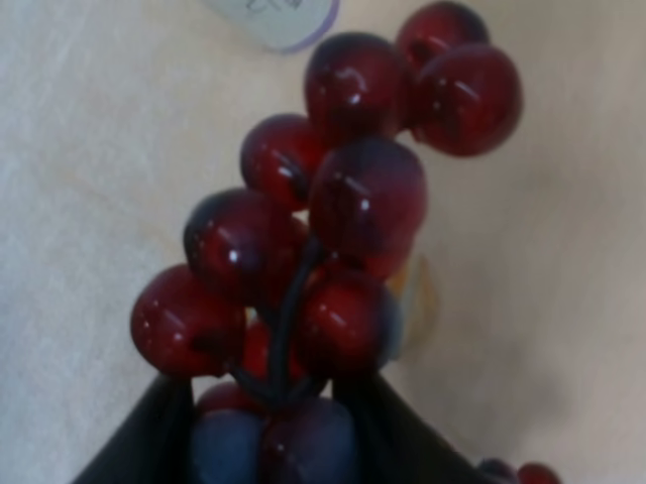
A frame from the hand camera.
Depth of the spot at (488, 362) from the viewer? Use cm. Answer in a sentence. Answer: The camera is separated from the spot at (488, 362) by 28 centimeters.
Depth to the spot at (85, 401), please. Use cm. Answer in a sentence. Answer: Looking through the camera, the spot at (85, 401) is about 34 centimeters away.
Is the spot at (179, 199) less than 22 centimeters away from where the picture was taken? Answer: No
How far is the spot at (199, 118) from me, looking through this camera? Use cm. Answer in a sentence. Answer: Relative to the camera, the spot at (199, 118) sits at a depth of 31 centimeters.
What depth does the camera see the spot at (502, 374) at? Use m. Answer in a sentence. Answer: The spot at (502, 374) lies at roughly 0.28 meters from the camera.
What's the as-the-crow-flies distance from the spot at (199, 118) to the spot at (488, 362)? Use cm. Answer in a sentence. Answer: The estimated distance from the spot at (488, 362) to the spot at (199, 118) is 18 centimeters.
